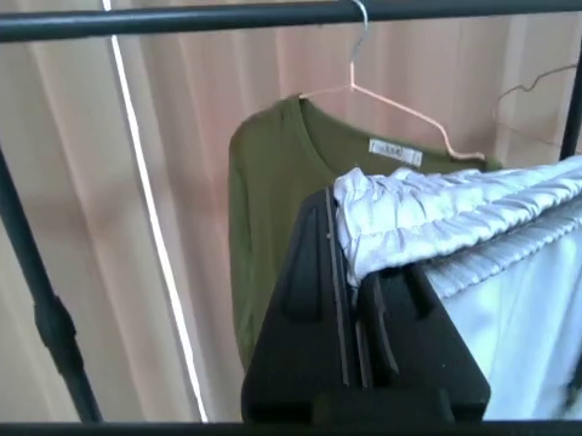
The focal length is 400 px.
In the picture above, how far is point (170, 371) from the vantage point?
846mm

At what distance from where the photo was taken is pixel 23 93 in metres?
0.589

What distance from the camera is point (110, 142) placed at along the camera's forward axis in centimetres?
65.1

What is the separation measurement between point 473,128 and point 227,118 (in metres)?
0.517

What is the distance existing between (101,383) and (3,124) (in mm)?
519

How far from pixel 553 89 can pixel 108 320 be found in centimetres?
104.7

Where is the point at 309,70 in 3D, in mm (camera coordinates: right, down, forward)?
(34, -259, 683)

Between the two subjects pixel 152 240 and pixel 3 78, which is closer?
pixel 3 78

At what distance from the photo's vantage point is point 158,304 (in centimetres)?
78.0

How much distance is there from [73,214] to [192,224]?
0.194m

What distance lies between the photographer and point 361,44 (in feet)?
2.257

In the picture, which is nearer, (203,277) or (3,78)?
(3,78)

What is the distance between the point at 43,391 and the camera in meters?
0.776

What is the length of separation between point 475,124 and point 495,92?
74mm

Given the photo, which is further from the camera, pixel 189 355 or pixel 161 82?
pixel 189 355

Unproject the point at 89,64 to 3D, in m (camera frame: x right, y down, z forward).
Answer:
(-0.304, -0.233, 0.603)

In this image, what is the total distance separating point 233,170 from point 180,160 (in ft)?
0.303

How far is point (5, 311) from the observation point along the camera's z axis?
2.309 ft

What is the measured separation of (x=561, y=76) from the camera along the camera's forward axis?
2.695ft

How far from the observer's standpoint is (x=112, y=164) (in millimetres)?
663

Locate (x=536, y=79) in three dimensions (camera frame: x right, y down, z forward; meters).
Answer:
(0.522, -0.296, 0.797)
